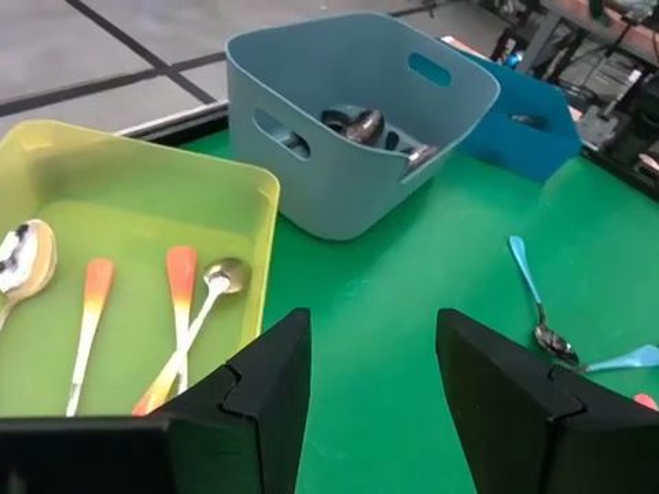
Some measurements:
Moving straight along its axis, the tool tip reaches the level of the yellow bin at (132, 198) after 24.8 cm.
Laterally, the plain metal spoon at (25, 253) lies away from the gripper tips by 21.4 cm left.
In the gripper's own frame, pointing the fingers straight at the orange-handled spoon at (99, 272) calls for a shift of 17.6 cm left and 6.5 cm down.
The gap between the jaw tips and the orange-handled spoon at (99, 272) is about 26.8 cm.
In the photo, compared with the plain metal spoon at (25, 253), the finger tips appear lower.
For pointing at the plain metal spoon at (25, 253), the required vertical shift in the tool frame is down.
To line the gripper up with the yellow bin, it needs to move 17.1 cm left.
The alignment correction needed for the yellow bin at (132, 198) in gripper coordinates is 17.1 cm left and 2.5 cm down.
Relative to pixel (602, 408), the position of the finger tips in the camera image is higher.
